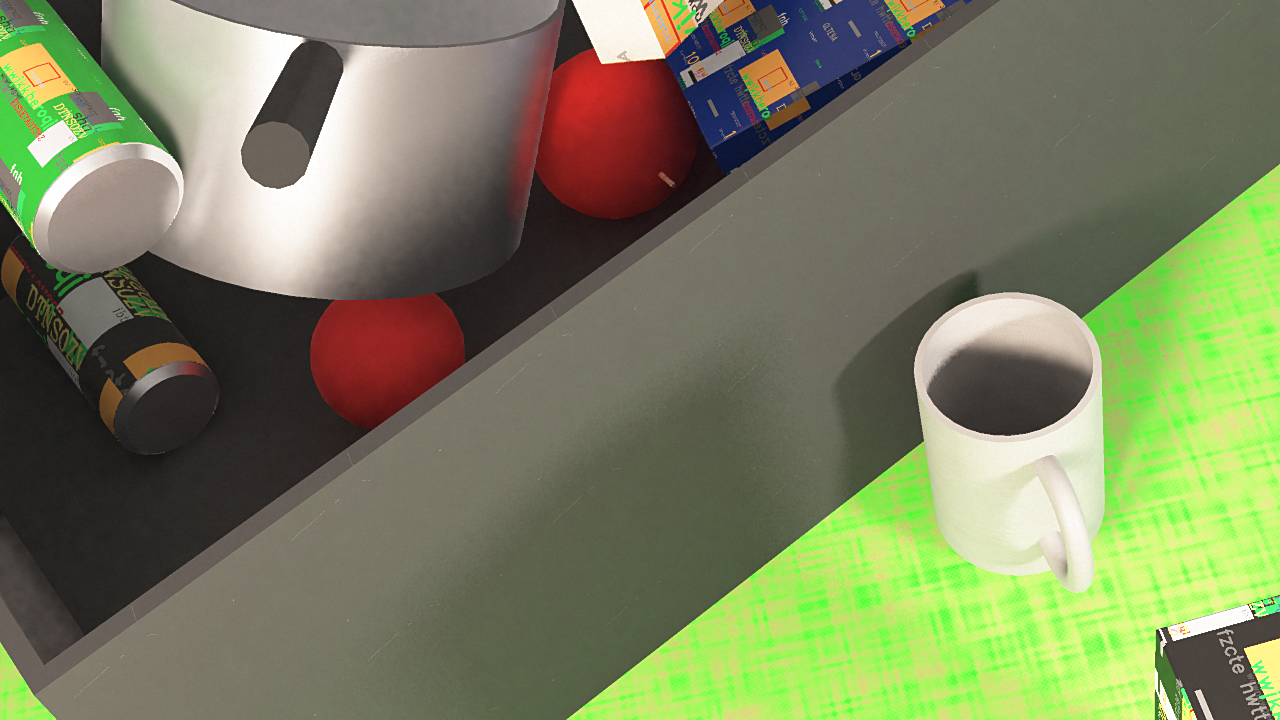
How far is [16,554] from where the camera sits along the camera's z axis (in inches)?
33.73

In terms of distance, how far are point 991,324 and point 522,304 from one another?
253 millimetres

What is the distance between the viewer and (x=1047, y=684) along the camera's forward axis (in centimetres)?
80.7

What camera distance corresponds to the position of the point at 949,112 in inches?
29.48

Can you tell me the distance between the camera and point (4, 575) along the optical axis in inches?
28.69

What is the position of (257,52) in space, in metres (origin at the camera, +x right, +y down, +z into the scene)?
(-0.151, -0.122, 0.806)

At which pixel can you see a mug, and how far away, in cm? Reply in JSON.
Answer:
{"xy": [1015, 478], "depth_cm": 77.9}

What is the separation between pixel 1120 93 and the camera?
0.81 meters

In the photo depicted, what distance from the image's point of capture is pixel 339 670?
0.72 m

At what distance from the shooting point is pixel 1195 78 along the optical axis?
2.768ft

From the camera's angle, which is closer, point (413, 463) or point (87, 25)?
point (413, 463)

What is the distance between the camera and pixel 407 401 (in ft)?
2.96

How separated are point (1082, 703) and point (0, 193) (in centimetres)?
47.9

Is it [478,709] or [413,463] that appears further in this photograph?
[478,709]

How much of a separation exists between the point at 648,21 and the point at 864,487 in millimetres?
220

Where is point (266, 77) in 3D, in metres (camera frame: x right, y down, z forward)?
(-0.149, -0.112, 0.810)

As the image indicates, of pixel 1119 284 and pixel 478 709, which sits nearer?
pixel 478 709

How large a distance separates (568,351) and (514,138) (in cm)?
20.7
